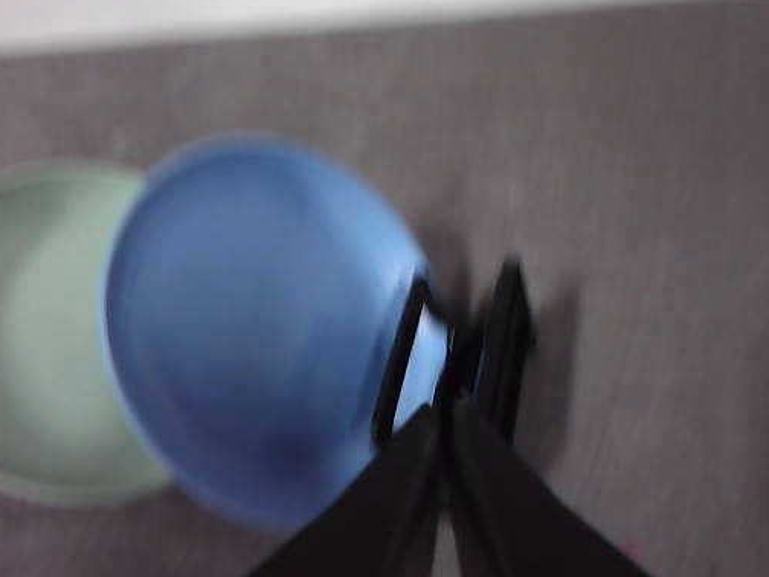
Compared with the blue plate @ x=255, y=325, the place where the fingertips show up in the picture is lower.
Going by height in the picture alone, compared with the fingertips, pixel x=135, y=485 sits lower.
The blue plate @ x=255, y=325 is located 10.0 inches from the end effector's fingertips.
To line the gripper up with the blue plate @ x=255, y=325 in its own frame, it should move 3.8 inches to the left and 3.5 inches down.
